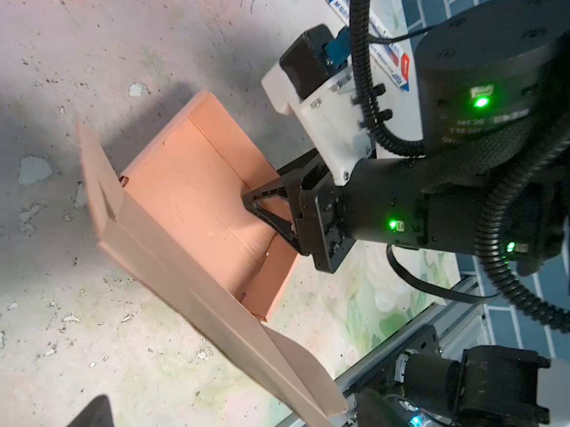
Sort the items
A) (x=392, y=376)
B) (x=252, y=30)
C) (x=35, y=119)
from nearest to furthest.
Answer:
(x=35, y=119) → (x=252, y=30) → (x=392, y=376)

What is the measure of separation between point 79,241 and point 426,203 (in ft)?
0.757

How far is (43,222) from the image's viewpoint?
191 mm

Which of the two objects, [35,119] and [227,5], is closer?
[35,119]

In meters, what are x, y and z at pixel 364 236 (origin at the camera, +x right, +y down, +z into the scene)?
(0.055, 0.017, 0.241)

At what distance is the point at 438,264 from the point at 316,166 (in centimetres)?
43.4

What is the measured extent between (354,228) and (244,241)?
112mm

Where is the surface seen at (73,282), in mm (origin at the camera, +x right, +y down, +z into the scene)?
(-148, 45, 199)

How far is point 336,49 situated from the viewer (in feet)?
0.686

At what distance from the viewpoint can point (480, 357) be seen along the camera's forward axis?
37.9cm

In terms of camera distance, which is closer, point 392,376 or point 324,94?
point 324,94

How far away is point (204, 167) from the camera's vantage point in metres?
0.285

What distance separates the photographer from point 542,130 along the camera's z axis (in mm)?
153

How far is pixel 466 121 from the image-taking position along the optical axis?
15.3cm

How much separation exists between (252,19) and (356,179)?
23.8 centimetres

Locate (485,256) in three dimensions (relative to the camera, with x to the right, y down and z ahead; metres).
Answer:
(0.099, 0.021, 0.180)

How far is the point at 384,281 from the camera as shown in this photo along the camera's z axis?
18.37 inches

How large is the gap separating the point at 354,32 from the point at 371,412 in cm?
17.4

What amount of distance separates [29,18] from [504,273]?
13.06 inches

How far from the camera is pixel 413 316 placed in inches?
20.03

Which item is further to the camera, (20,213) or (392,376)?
(392,376)

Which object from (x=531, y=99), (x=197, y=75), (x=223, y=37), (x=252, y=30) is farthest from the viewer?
(x=252, y=30)

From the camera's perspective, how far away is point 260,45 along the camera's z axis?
363 millimetres
